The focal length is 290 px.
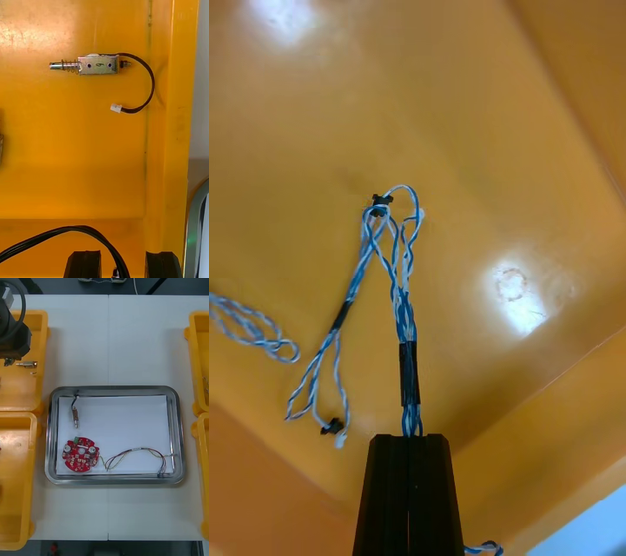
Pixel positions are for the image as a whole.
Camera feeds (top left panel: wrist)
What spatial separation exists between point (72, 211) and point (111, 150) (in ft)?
0.23

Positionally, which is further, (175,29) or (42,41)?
(42,41)

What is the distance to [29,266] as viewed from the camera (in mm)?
223

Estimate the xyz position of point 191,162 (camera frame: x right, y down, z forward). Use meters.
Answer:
(0.078, 0.021, 0.251)

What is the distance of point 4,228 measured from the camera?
267 mm

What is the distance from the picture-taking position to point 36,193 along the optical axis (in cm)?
26.6

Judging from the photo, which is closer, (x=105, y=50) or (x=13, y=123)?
(x=105, y=50)

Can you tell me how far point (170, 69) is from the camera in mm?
160

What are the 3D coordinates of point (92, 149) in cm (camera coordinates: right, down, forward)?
(-1.0, 0.9, 25.0)

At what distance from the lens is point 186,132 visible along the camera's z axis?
173 mm

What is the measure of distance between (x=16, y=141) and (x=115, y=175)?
9.0cm

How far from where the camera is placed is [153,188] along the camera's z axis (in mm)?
222

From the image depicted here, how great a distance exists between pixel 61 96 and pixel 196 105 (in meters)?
0.11

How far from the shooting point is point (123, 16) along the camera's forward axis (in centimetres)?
21.4

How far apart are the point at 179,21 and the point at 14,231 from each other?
0.728 ft

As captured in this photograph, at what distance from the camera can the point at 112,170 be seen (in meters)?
0.26

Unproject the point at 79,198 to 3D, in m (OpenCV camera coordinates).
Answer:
(-0.023, 0.054, 0.266)

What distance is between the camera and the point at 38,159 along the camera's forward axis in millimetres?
255

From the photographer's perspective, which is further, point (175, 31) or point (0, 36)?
point (0, 36)

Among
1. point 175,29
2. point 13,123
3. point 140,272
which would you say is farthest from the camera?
point 13,123

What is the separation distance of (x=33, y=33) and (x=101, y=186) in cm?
14.2

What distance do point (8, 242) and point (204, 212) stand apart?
0.18 m

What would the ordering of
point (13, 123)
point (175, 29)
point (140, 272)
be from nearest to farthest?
point (175, 29) < point (140, 272) < point (13, 123)
